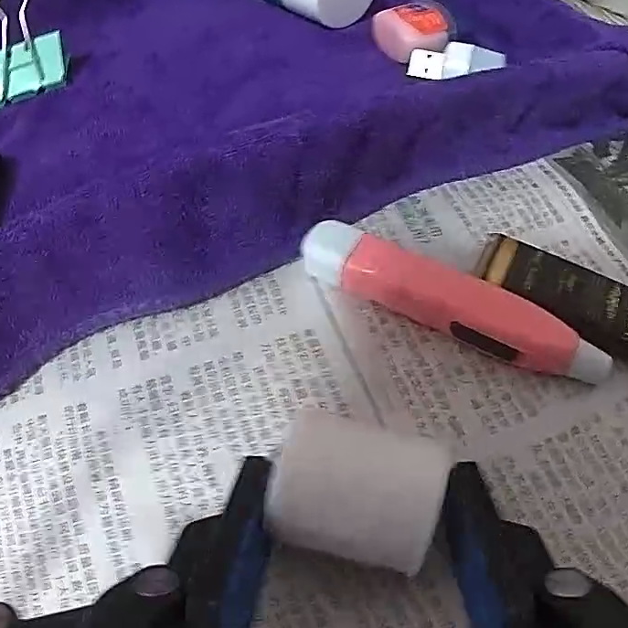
If y increases upward from the bottom of the image, is the y of the green binder clip minus the y of the pink pen-like tube negative or positive?
Answer:
positive
If the box drawn around the pink pen-like tube is expanded until it covers the green binder clip too, which vertical edge of the box stays where it was, the left or right one?
Answer:
right
In a horizontally flipped copy of this photo, which side of the pink pen-like tube would the green binder clip be on: right or left?
Answer:
right
Which of the pink pen-like tube or the green binder clip survives longer if the picture is cropped downward from its top?
Answer:
the pink pen-like tube
